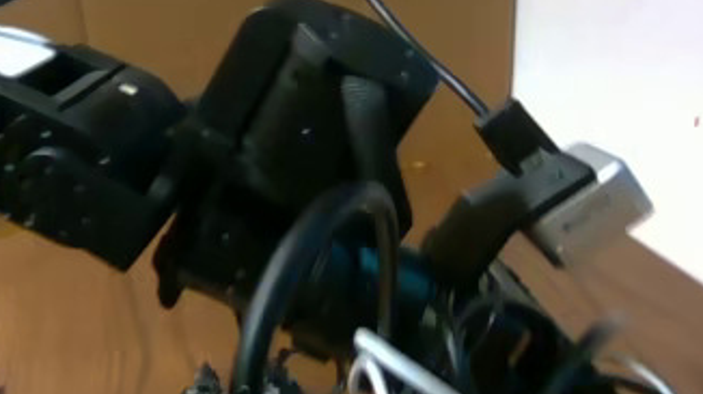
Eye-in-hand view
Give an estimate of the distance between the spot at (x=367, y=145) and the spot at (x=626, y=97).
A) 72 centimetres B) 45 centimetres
A)
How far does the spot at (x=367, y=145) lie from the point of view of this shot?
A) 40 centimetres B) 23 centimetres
B)
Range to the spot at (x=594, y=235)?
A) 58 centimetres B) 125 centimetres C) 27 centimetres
C)
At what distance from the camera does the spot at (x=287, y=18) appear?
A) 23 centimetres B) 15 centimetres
A)
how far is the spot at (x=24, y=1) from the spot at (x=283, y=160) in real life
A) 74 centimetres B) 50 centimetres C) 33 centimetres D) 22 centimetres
A)
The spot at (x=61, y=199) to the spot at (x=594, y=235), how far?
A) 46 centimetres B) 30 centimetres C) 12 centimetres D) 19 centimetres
D)
